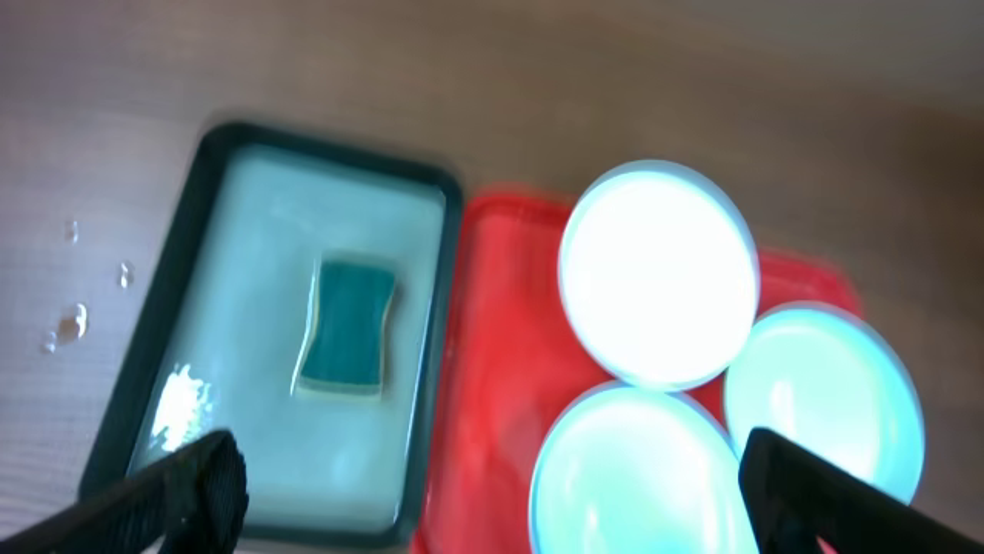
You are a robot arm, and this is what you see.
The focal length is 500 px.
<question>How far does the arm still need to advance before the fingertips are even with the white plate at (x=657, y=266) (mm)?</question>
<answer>Approx. 334 millimeters.</answer>
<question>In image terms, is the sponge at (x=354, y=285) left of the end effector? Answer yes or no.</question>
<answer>Yes.</answer>
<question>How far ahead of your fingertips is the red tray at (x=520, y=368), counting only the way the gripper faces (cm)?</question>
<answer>25.0 centimeters in the pointing direction.</answer>
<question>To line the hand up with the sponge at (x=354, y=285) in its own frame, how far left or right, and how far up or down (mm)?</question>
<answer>Move 96 millimeters left and 84 millimeters down.</answer>
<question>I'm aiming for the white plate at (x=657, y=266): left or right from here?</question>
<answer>Easy: right.</answer>
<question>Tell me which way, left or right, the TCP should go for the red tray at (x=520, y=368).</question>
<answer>I'd say right.</answer>
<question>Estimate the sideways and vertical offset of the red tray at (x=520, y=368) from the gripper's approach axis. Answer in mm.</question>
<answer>Shift 21 millimeters right and 163 millimeters down.</answer>
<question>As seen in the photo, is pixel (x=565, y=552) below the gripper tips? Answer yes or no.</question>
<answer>Yes.</answer>
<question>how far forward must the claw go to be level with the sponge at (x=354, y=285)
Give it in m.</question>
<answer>0.238 meters ahead.</answer>
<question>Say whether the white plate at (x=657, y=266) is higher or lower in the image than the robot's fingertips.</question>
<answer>The white plate at (x=657, y=266) is higher in the image.</answer>
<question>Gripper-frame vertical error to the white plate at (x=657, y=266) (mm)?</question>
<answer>Shift 114 millimeters down.</answer>
